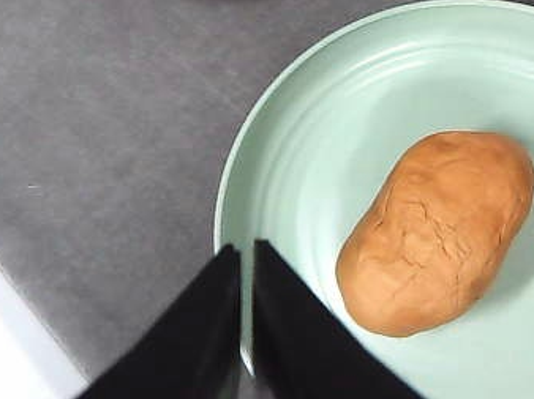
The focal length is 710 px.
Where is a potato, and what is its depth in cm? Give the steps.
Position in the image: (422, 256)
Edges: (374, 330), (501, 134)
Span in pixels = sqrt((501 - 374)^2 + (330 - 134)^2) = 234 px
Real span: about 8.8 cm
Depth = focal length * real span / span in pixels = 710 * 8.8 / 234 = 26.7 cm
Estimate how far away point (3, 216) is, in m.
0.386
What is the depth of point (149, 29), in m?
0.391
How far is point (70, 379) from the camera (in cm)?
34.7
